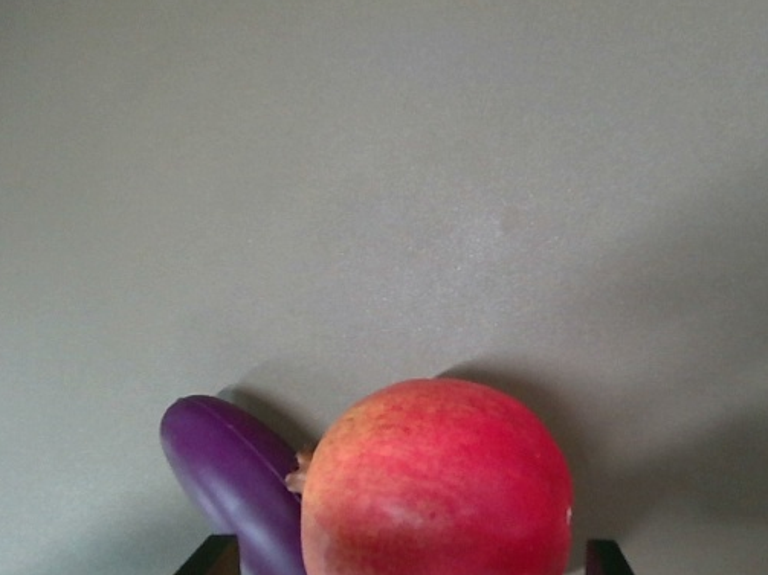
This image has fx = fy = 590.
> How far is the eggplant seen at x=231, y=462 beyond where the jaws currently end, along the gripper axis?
4.2 cm.
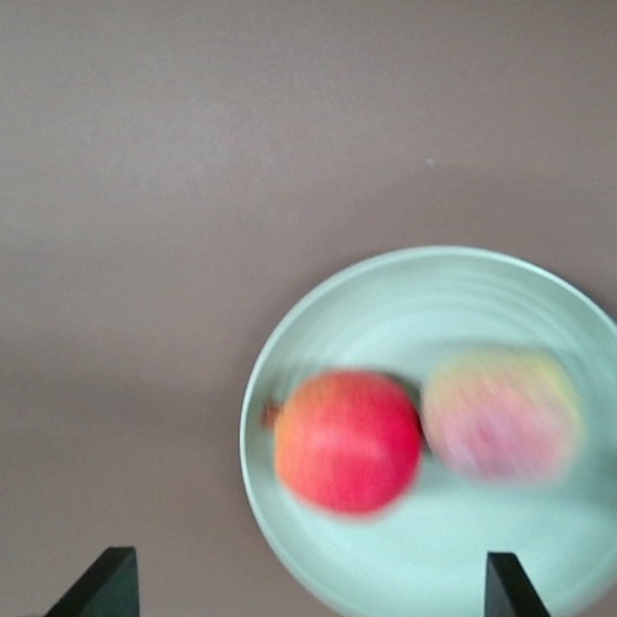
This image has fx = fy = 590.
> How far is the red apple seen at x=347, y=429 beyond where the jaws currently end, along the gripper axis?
12.2 cm.
